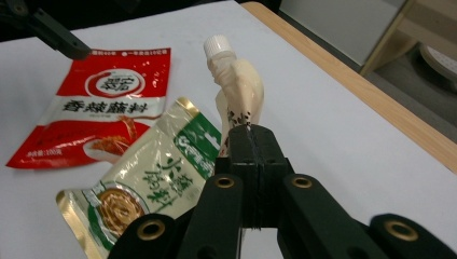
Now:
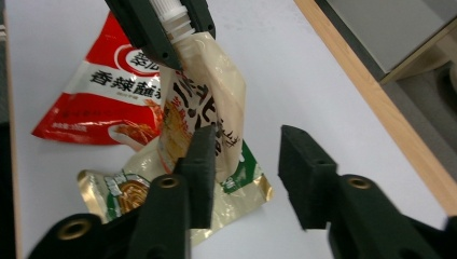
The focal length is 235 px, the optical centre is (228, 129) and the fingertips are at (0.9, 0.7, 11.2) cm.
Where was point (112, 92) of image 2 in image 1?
[85, 115]
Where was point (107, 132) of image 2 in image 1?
[82, 150]
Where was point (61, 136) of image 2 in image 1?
[37, 163]
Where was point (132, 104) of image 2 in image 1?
[105, 121]
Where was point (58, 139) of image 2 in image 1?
[34, 167]
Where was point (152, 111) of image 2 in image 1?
[125, 124]
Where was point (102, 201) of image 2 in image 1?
[84, 215]
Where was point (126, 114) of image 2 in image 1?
[100, 131]
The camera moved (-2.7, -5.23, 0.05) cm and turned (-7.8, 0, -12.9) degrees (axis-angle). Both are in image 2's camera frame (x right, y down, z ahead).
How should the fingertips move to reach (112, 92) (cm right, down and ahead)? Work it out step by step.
Match in image 1: (85, 115)
Lens distortion: small
Corrected for the turn = (85, 115) rotated by (7.8, 0, 12.9) degrees = (92, 50)
Disparity in y = 50 - 92 = -42 px
Pixels from centre = 50 - 129 = -79 px
Depth = (focal length * move down - pixels from centre * move ahead) / disparity = (235 * (-5.23) - (-79) * 0.05) / (-42) = (-1229.05 - (-3.95)) / (-42) = -1225.1 / (-42) = 29.2 cm
Right of the camera = (x - centre x) * depth / focal length = (112 - 228) * 29.2 / 235 = -14.4 cm
Down from the camera = (y - centre y) * depth / focal length = (92 - 129) * 29.2 / 235 = -4.6 cm
From the fingertips = (right, down, depth) - fingertips = (-14.4, -4.6, 29.2) - (0.9, 0.7, 11.2) = (-15.3, -5.3, 18.0) cm
If I closed now, would that point be between the fingertips? no
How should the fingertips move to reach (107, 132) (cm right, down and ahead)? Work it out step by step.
Match in image 1: (82, 150)
Lens distortion: small
Corrected for the turn = (82, 150) rotated by (7.8, 0, 12.9) degrees = (84, 85)
Disparity in y = 85 - 132 = -47 px
Pixels from centre = 85 - 129 = -44 px
Depth = (focal length * move down - pixels from centre * move ahead) / disparity = (235 * (-5.23) - (-44) * 0.05) / (-47) = (-1229.05 - (-2.2)) / (-47) = -1226.85 / (-47) = 26.1 cm
Right of the camera = (x - centre x) * depth / focal length = (107 - 228) * 26.1 / 235 = -13.4 cm
Down from the camera = (y - centre y) * depth / focal length = (132 - 129) * 26.1 / 235 = 0.3 cm
From the fingertips = (right, down, depth) - fingertips = (-13.4, 0.3, 26.1) - (0.9, 0.7, 11.2) = (-14.3, -0.4, 14.9) cm
If I closed now, would that point be between the fingertips? no
